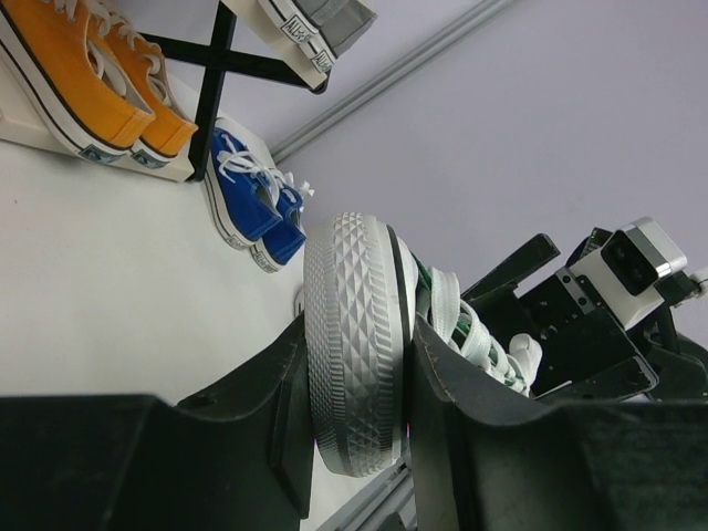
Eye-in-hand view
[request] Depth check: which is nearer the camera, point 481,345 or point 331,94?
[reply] Point 481,345
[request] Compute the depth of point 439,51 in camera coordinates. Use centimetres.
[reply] 90.9 cm
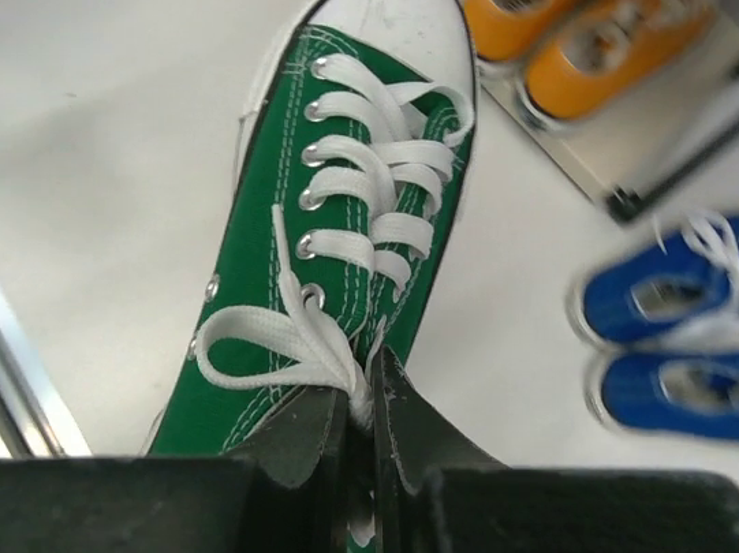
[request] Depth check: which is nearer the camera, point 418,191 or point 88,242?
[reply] Point 418,191
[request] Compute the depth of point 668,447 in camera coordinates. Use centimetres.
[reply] 42.6 cm
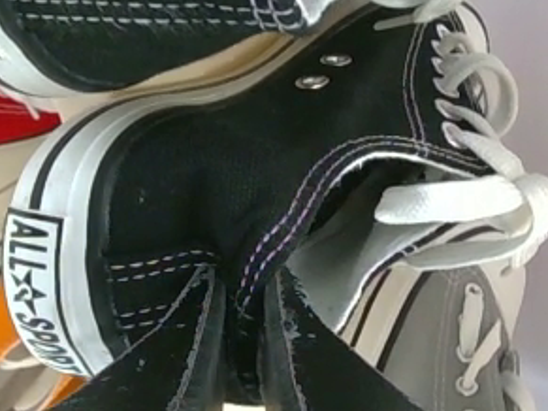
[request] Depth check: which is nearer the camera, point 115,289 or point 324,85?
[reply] Point 115,289
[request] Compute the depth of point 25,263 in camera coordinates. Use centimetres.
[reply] 14.8 cm
